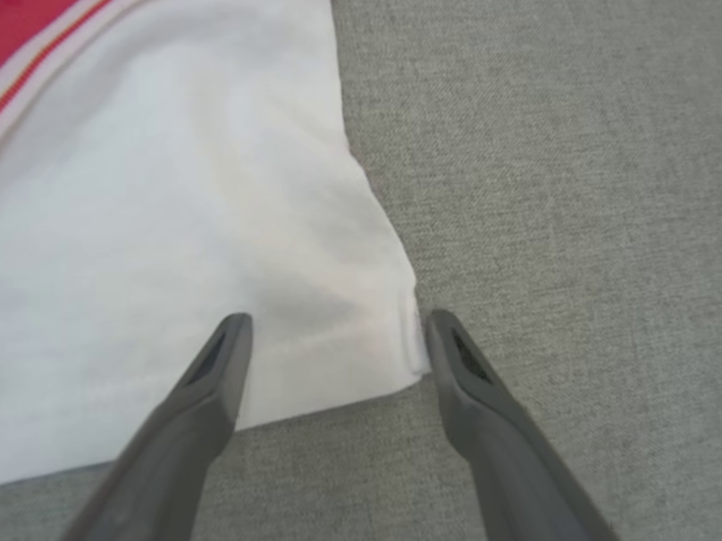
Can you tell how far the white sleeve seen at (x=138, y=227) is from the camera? I'd say 10.8 cm.
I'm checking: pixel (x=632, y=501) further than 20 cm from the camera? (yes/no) No
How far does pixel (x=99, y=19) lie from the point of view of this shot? The depth is 10.7 cm.
